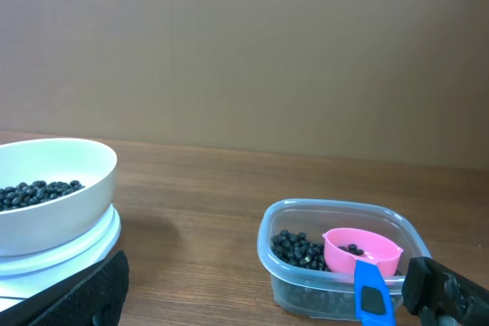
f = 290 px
1. teleop check: sideways distance from claw to the bowl located at column 25, row 230?
a) left by 213 millimeters b) right by 213 millimeters
a)
2. How far would the fingers have to move in a straight line to touch the pink scoop located at column 343, row 236?
a) 349 millimeters b) 248 millimeters c) 491 millimeters d) 176 millimeters
b)
3. The bowl located at column 25, row 230: still ahead of the fingertips after they advance 300 millimeters in the direction they face?
a) Yes b) No
b)
